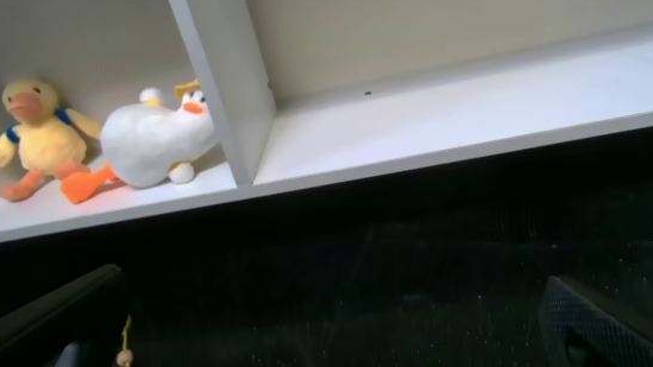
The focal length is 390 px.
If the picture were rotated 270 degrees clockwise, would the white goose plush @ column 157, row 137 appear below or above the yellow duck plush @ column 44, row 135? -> above
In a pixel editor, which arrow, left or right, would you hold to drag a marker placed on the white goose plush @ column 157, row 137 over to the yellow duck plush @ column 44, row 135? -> left
